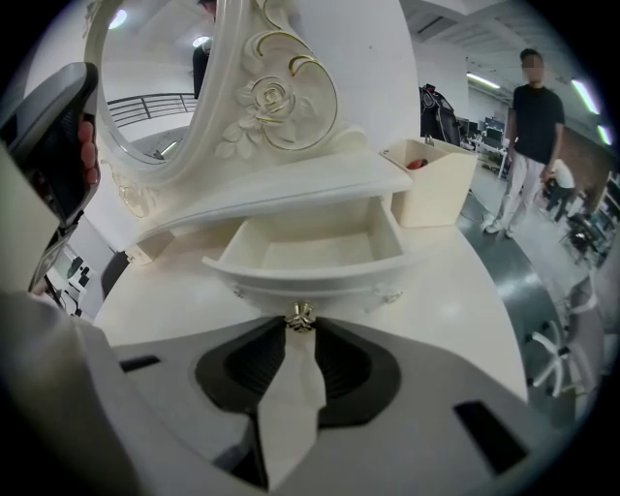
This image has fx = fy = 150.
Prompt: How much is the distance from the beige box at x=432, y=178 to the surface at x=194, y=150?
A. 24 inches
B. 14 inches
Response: B. 14 inches

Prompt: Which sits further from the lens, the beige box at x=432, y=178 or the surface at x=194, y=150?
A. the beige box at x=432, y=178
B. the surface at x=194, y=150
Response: B. the surface at x=194, y=150

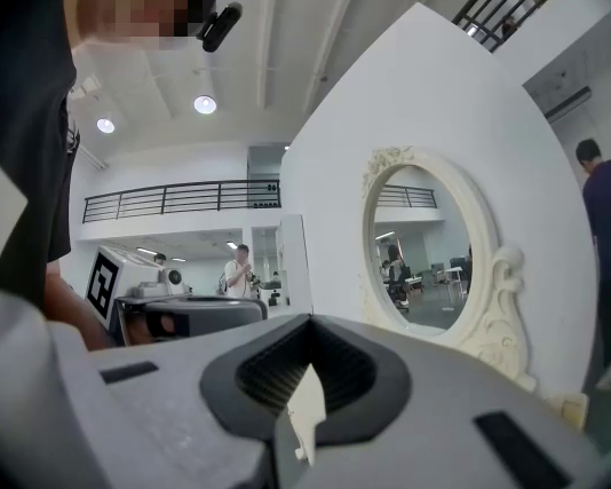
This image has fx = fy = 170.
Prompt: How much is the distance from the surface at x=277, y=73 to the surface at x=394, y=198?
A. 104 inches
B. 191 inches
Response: B. 191 inches

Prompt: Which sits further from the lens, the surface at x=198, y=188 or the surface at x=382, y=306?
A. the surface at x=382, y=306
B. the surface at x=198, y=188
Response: B. the surface at x=198, y=188

